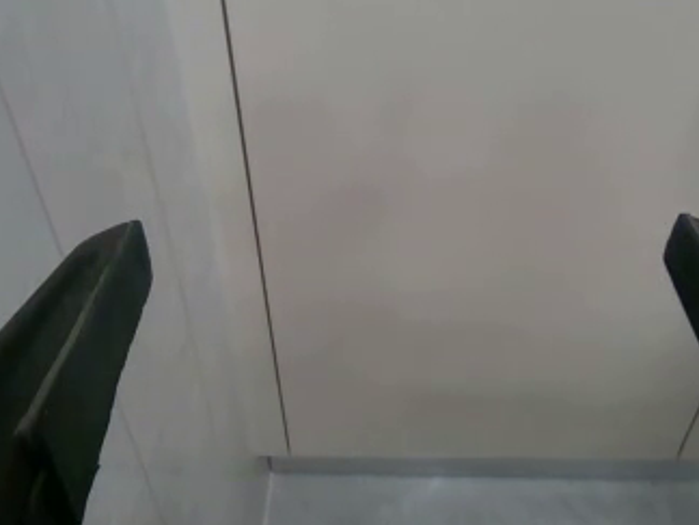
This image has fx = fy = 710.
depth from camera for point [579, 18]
425 mm
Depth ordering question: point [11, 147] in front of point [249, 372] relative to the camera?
yes
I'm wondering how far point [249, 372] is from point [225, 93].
287 mm
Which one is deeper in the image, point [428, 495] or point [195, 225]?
point [428, 495]
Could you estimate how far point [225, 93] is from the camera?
466 mm
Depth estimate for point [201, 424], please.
500 mm
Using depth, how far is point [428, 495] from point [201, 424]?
364 mm
